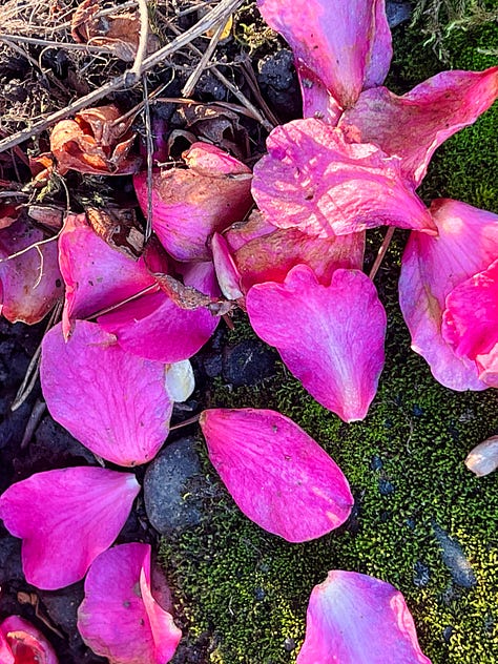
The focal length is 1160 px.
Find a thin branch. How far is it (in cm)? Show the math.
Pixel: (203, 62)
Edges: (184, 96), (224, 23)
Apparent span = √((224 - 184)² + (96 - 23)²) = 83 px
True span ≈ 2.1 cm
Distance from the camera = focal length · true span / apparent span = 1160 · 2.1 / 83 = 29.3 cm
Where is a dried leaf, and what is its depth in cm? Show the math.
Pixel: (95, 143)
Edges: (50, 139), (130, 146)
Apparent span = √((130 - 50)² + (146 - 139)²) = 80 px
True span ≈ 2.1 cm
Distance from the camera = focal length · true span / apparent span = 1160 · 2.1 / 80 = 30.4 cm
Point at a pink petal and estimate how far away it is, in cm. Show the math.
Pixel: (332, 183)
Edges: (256, 164), (429, 214)
Apparent span = √((429 - 256)² + (214 - 164)²) = 180 px
True span ≈ 4.5 cm
Distance from the camera = focal length · true span / apparent span = 1160 · 4.5 / 180 = 29.0 cm
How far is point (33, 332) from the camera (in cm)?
34.7
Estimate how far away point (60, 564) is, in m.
0.330
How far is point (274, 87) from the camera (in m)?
0.317
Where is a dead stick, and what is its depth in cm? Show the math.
Pixel: (381, 252)
Edges: (371, 278), (393, 226)
Apparent span = √((393 - 371)² + (278 - 226)²) = 56 px
True span ≈ 1.6 cm
Distance from the camera = focal length · true span / apparent span = 1160 · 1.6 / 56 = 33.1 cm
